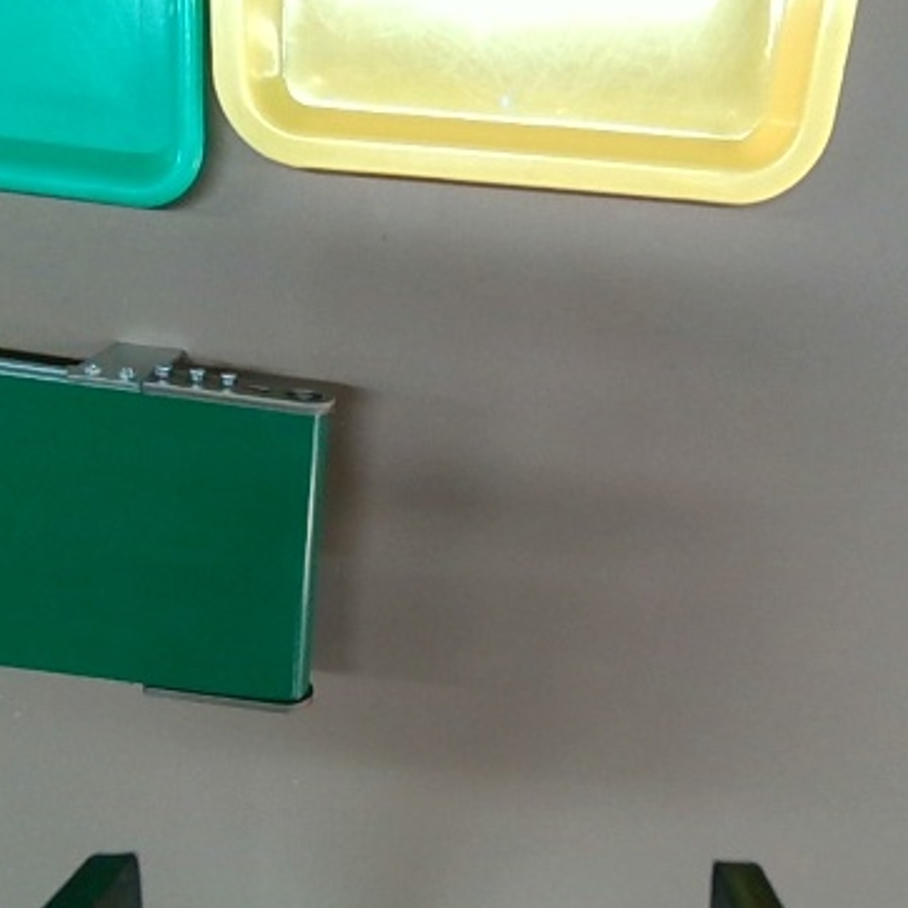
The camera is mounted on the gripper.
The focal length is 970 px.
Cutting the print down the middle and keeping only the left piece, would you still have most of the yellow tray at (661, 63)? No.
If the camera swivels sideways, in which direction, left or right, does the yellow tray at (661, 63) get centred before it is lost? Right.
